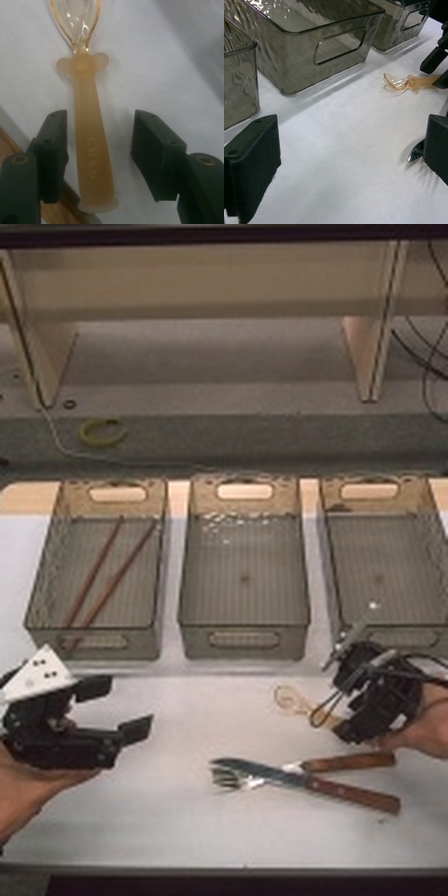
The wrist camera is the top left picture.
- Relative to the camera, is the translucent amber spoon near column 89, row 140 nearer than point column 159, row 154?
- no
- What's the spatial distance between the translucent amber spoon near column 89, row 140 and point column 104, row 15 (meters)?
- 0.070 meters
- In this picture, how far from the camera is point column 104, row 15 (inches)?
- 4.5 inches
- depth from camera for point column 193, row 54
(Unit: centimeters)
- 12.0 centimeters
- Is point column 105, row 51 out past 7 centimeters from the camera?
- yes
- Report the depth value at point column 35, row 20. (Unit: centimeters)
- 11.0 centimeters
